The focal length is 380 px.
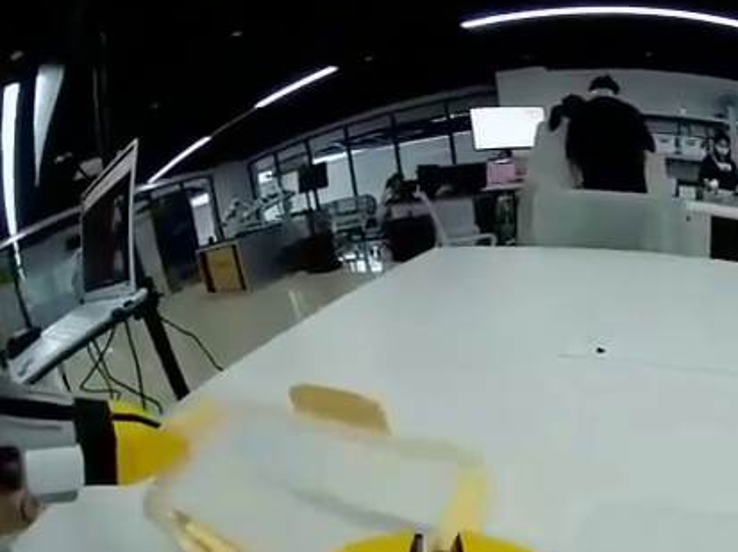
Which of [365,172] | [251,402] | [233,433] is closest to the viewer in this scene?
[233,433]

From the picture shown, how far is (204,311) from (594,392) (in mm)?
4153

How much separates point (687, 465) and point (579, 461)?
9.0 cm

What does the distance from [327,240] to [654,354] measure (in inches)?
169.36

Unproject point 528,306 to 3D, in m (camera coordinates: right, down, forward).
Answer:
(0.243, 0.042, 0.540)

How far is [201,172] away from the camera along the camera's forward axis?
5697 millimetres

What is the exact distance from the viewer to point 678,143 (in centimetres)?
289.2

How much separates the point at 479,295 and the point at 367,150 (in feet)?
15.64

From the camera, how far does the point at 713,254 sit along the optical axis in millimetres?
1740

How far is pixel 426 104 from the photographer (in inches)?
178.44

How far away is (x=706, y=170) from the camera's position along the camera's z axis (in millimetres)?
2180

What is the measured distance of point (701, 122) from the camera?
2650mm

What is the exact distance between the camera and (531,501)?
199 millimetres

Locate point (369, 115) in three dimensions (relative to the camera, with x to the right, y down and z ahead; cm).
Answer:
(-7.3, -224.9, 490.9)

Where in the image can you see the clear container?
(315, 483)

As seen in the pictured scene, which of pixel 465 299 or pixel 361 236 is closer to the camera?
pixel 465 299

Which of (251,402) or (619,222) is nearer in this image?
(251,402)

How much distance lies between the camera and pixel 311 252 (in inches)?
182.54
